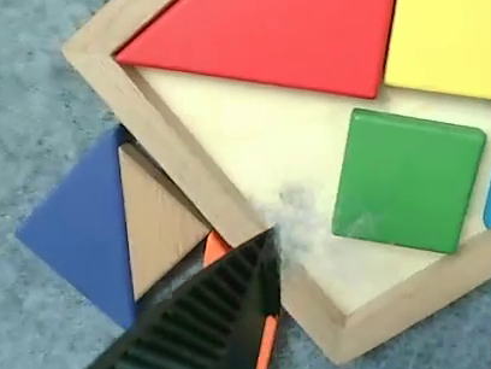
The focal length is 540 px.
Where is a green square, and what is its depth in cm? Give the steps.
Position in the image: (409, 180)
Edges: (341, 170), (471, 193)
Span in the image = √((471 − 341)² + (193 − 170)²) = 132 px
True span ≈ 3.6 cm
Distance = focal length × true span ÷ span in the image = 540 × 3.6 ÷ 132 = 14.7 cm
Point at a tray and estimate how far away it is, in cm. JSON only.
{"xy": [427, 283], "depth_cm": 15.9}
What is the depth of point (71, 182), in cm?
15.4
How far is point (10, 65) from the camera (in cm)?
15.4
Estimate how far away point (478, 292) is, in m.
0.17
